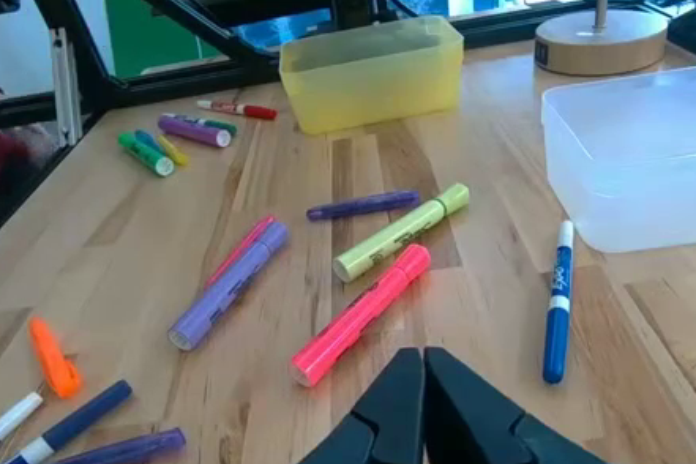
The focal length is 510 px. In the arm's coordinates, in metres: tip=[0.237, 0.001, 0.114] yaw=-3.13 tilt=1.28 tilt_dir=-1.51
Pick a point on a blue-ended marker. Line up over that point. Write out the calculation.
Blue-ended marker: pixel (559, 313)
Spot straight below the gripper: below the picture
Offset right in the picture ≈ 0.070 m
Offset up in the picture ≈ 0.132 m
Picture right, in the arm's axes = (cos(yaw), sin(yaw)) = (cos(-3.13), sin(-3.13)) = (-1.000, -0.012)
Picture up, in the arm's axes = (-sin(yaw), cos(yaw)) = (0.012, -1.000)
Move = offset right * picture right + offset up * picture up = 0.070 * (-1.000, -0.012) + 0.132 * (0.012, -1.000) = (-0.068, -0.133) m
Target = tip + move = (0.237, 0.001) + (-0.068, -0.133) = (0.169, -0.132) m
Distance to move = sqrt((-0.068)^2 + (-0.133)^2) = 0.149 m
Lined up before moving (within 0.02 m)? 0.149 >= 0.02, so no
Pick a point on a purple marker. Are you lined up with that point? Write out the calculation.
Purple marker: pixel (194, 324)
Spot straight below the gripper: below the picture
Offset right in the picture ≈ -0.142 m
Offset up in the picture ≈ 0.151 m
Picture right, in the arm's axes = (cos(yaw), sin(yaw)) = (cos(-3.13), sin(-3.13)) = (-1.000, -0.012)
Picture up, in the arm's axes = (-sin(yaw), cos(yaw)) = (0.012, -1.000)
Move = offset right * picture right + offset up * picture up = -0.142 * (-1.000, -0.012) + 0.151 * (0.012, -1.000) = (0.144, -0.149) m
Target = tip + move = (0.237, 0.001) + (0.144, -0.149) = (0.381, -0.148) m
Distance to move = sqrt(0.144^2 + (-0.149)^2) = 0.207 m
Lined up (within 0.02 m)? 0.207 >= 0.02, so no
